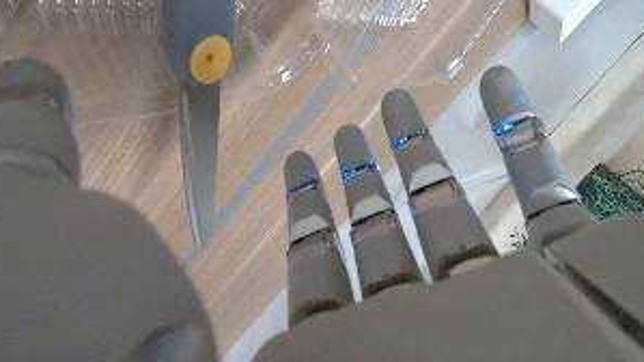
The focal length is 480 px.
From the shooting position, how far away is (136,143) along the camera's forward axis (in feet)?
0.747

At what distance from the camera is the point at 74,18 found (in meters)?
0.160

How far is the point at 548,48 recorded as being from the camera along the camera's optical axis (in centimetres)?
52.1

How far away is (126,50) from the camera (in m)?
0.183

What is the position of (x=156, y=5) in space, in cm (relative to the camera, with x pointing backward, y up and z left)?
(-17.8, 6.1, 6.2)

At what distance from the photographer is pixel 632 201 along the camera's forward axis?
1.587ft

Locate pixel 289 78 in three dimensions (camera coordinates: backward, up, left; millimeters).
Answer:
(-276, 55, 19)

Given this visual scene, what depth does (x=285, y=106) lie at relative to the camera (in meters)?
0.296

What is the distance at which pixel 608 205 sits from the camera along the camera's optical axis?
0.492 m

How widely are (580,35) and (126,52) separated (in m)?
0.491

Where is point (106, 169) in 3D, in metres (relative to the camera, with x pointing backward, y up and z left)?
(-0.226, 0.005, 0.102)

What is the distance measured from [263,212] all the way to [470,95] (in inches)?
11.63

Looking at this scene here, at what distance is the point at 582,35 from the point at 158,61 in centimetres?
47.7

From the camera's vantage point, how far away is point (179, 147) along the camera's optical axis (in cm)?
25.5

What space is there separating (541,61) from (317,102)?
0.322m

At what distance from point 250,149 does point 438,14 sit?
172 mm

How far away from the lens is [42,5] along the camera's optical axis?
14.9 cm
